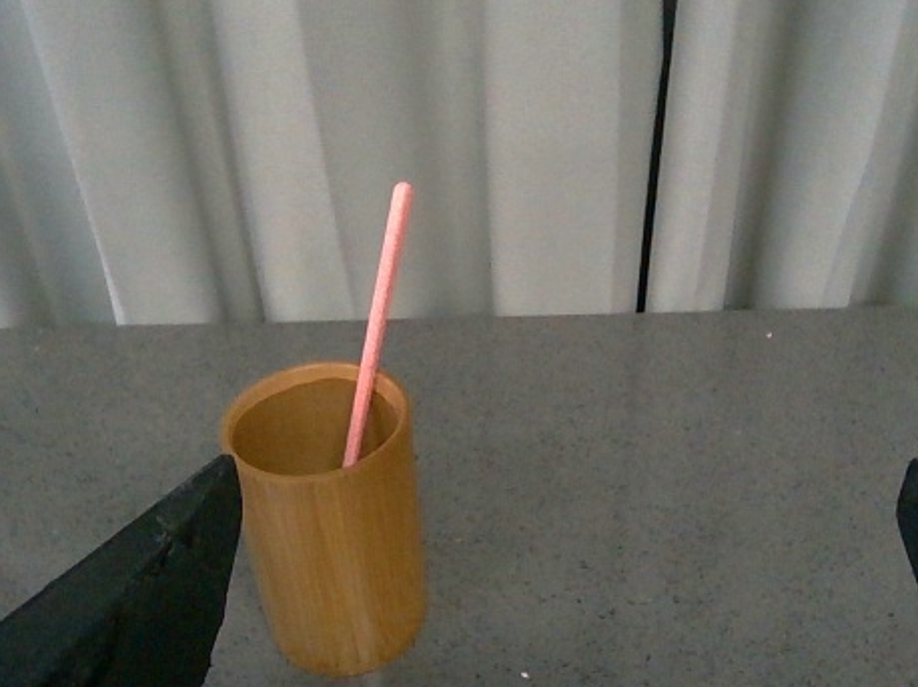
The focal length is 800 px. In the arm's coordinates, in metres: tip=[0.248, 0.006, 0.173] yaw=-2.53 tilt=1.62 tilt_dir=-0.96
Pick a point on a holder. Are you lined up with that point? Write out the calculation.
Holder: at (331, 537)
Spot straight below the gripper: below the image
Error right in the image ≈ -0.077 m
Error up in the image ≈ 0.165 m
Image right, in the arm's axes = (cos(yaw), sin(yaw)) = (cos(-2.53), sin(-2.53)) = (-0.819, -0.574)
Image up, in the arm's axes = (-sin(yaw), cos(yaw)) = (0.574, -0.819)
Move = error right × image right + error up × image up = -0.077 × (-0.819, -0.574) + 0.165 × (0.574, -0.819) = (0.158, -0.091) m
Target = tip + move = (0.248, 0.006) + (0.158, -0.091) = (0.406, -0.085) m
Length of the move = √(0.158² + (-0.091)²) = 0.182 m
Lined up (within 0.02 m)? 0.182 ≥ 0.02, so no
